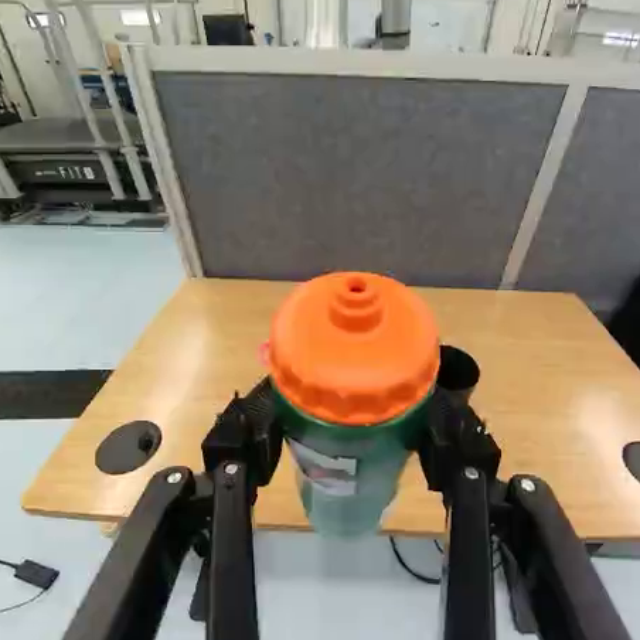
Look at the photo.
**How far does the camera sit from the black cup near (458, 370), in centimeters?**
49.8 cm

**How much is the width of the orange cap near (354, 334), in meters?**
0.062 m

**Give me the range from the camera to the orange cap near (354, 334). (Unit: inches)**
4.8 in

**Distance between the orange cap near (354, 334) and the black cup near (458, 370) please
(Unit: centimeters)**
41.2 cm

